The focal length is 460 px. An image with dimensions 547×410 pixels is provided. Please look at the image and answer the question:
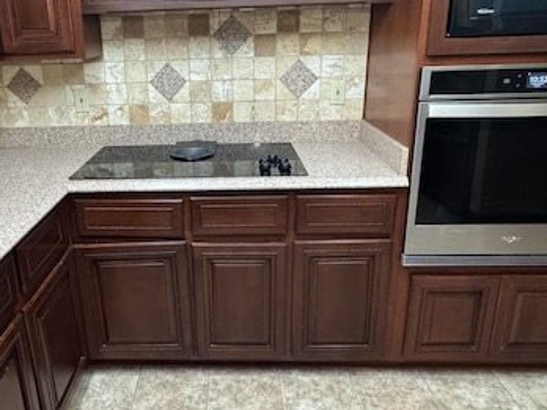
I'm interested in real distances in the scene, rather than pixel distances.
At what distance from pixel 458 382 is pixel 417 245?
685mm

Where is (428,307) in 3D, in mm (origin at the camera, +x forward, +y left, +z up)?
(2000, -606, -409)

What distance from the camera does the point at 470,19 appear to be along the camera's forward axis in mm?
1601

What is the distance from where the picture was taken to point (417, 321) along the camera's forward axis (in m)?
2.02

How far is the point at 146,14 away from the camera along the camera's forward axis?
2.08 m

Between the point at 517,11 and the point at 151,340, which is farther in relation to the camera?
the point at 151,340

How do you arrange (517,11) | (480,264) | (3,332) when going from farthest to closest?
1. (480,264)
2. (517,11)
3. (3,332)

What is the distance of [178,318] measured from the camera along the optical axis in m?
1.94

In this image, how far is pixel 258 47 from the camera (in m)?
2.18

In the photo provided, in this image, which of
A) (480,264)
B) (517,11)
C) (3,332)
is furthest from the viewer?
(480,264)

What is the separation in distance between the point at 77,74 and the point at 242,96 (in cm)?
83

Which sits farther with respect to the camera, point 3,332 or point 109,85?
point 109,85

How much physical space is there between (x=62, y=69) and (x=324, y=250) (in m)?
1.52

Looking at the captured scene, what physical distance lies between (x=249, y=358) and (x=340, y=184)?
2.87ft

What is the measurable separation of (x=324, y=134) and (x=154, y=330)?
124 centimetres

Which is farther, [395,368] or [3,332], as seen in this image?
[395,368]

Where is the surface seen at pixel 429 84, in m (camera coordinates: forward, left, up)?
(1.65, -0.52, 0.42)

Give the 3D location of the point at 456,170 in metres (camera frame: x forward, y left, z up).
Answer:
(1.79, -0.65, 0.13)

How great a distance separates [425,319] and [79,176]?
1.53 m

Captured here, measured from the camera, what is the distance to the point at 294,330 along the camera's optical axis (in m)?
2.01

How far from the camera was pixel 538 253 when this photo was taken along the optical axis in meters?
1.93

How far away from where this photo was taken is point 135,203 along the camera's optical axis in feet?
5.66

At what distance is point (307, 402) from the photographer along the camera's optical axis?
1.95m
